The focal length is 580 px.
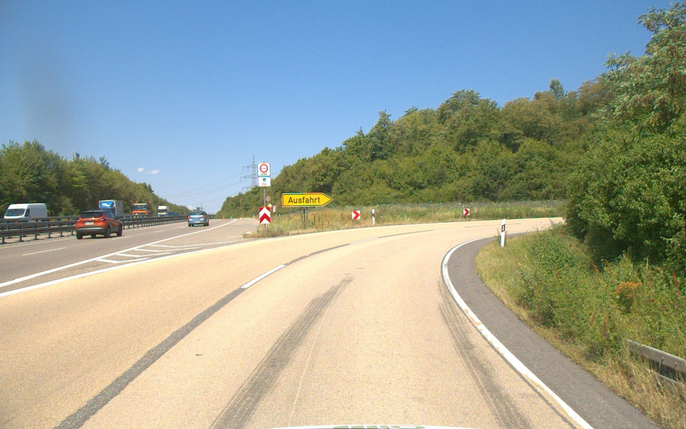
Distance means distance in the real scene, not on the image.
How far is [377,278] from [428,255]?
5.66 meters

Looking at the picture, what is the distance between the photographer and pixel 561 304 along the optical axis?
7636mm

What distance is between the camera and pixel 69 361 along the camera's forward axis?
5.57 metres

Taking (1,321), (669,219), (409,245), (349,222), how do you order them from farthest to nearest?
(349,222) > (409,245) > (669,219) > (1,321)

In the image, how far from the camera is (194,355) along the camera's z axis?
5.75m

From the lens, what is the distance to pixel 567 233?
1879cm

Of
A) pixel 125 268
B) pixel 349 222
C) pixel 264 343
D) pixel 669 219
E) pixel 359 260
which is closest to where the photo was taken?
pixel 264 343

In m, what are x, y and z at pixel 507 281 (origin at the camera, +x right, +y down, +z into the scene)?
(3.18, 1.35, 11.53)

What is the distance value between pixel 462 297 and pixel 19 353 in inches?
261

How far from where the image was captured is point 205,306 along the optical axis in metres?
8.51

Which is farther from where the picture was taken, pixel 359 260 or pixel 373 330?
pixel 359 260

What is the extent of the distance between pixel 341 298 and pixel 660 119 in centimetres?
897

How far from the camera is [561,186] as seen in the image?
22.9 meters

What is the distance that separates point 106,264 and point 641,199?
12320mm

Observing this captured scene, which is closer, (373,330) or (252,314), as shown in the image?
(373,330)

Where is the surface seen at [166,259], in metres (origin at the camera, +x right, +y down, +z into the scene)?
(-4.88, 1.23, 15.48)

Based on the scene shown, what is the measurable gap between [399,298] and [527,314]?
2.16 m

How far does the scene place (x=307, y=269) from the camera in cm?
1325

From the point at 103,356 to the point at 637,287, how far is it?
26.3 feet

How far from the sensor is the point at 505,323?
7.86 meters

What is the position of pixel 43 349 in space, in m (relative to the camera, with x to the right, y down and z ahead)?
(-3.16, 1.36, 5.96)

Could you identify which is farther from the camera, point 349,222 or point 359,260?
point 349,222

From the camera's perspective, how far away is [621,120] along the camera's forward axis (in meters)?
18.2
